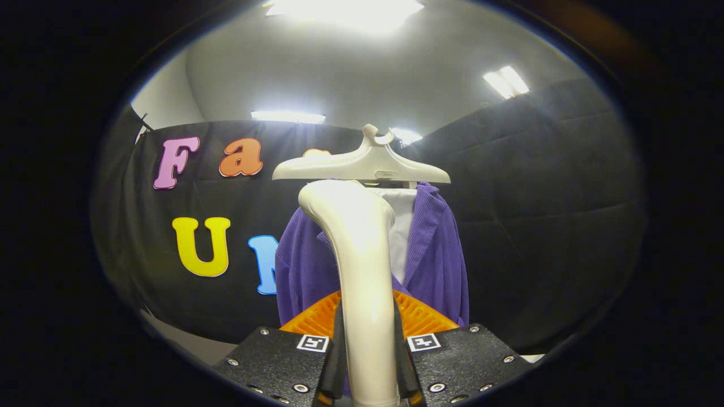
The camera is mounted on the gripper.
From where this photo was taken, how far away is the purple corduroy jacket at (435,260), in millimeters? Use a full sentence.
The purple corduroy jacket at (435,260) lies at roughly 316 mm from the camera.
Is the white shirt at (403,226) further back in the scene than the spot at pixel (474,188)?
No
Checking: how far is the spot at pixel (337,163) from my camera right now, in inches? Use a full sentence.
In camera coordinates, the spot at pixel (337,163) has a depth of 12.6 in.
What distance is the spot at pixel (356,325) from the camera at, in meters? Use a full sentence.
The range from the camera to the spot at pixel (356,325) is 0.089 m.
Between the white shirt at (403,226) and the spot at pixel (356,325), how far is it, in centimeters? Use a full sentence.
The 3D distance between the spot at pixel (356,325) and the white shirt at (403,226) comes to 24.7 cm.
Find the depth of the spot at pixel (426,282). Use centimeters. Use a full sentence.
Along the camera's viewing axis, the spot at pixel (426,282) is 30.1 cm out.
